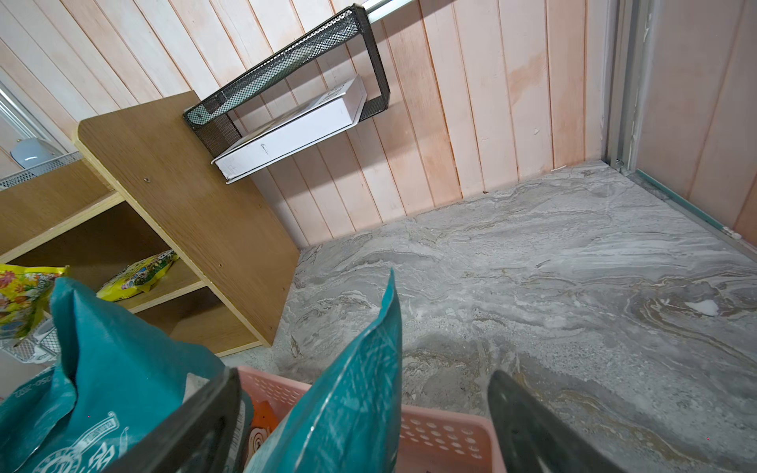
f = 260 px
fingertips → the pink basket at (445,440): 211 mm
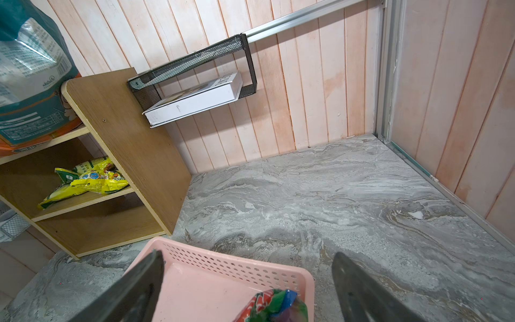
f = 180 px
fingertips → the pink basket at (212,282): 329 mm
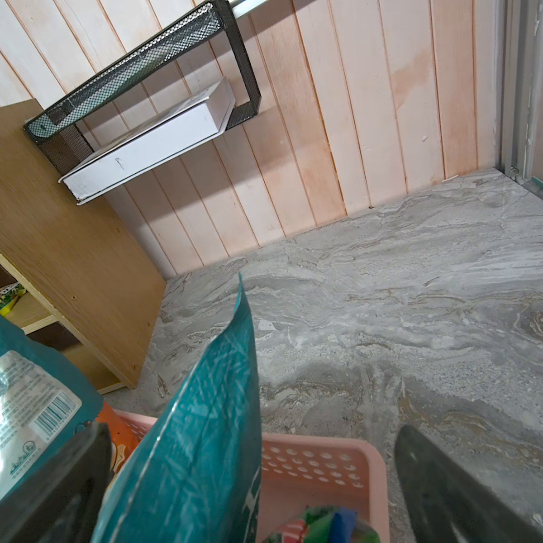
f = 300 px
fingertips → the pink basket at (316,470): 211 mm
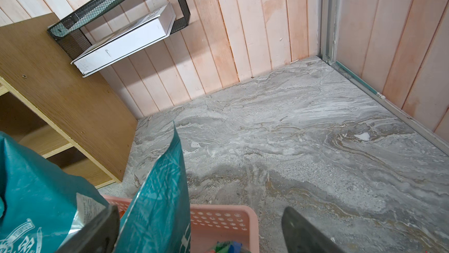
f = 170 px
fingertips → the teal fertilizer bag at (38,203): 215 mm
